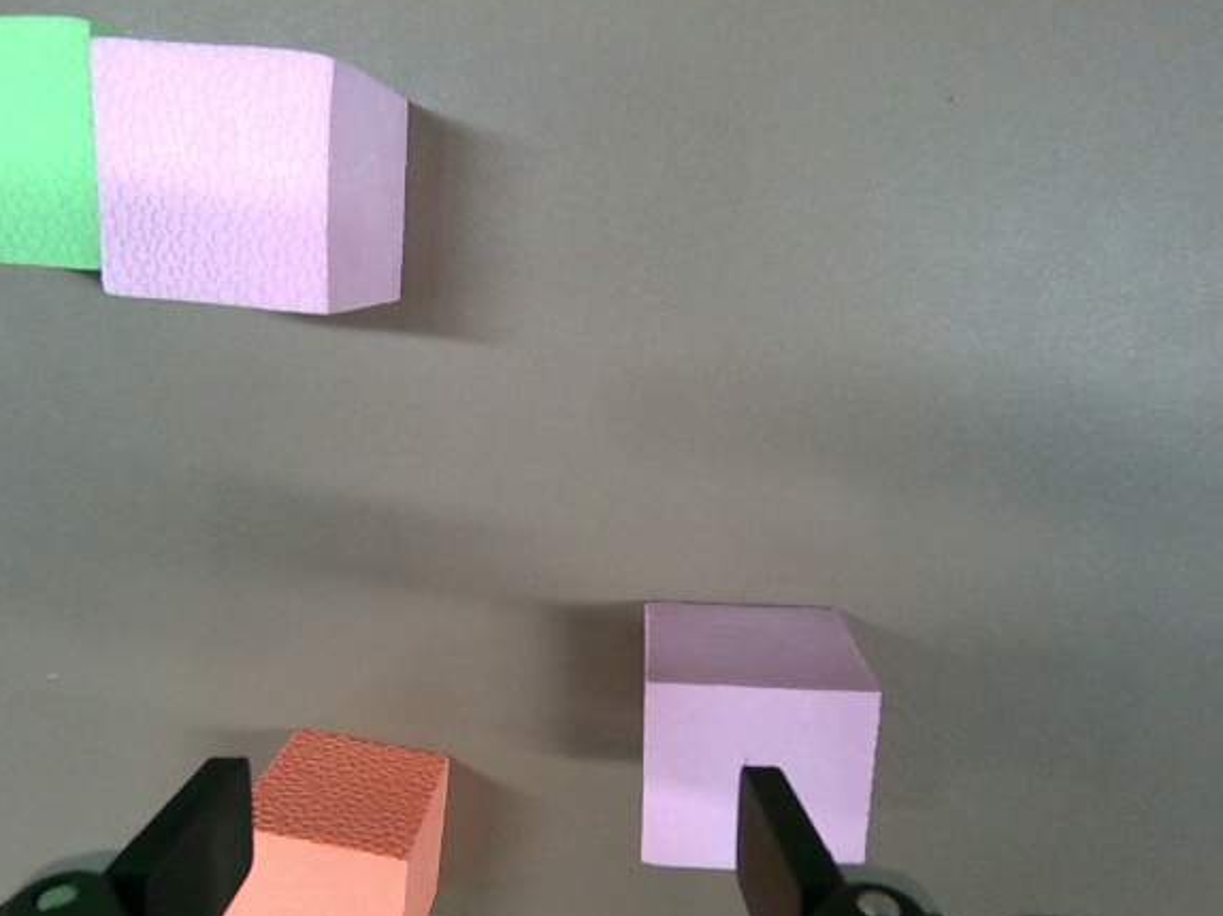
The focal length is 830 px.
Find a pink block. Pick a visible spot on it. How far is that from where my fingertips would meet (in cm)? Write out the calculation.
Where the fingertips would meet: pixel (496, 807), depth ≈ 16.4 cm
Pink block: pixel (751, 687), depth ≈ 22.5 cm
Forward = object depth - fingertip depth = 22.5 - 16.4 = 6.1 cm
Right of the fingertips ≈ 6.6 cm
Down from the fingertips ≈ -1.0 cm
Distance = √(forward² + right² + down²) = √(6.1² + 6.6² + (-1.0)²) = 9.0 cm
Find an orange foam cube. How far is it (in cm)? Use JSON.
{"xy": [331, 910], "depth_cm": 26.0}
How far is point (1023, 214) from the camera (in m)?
0.240
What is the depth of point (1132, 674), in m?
0.271
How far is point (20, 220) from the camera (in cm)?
21.2
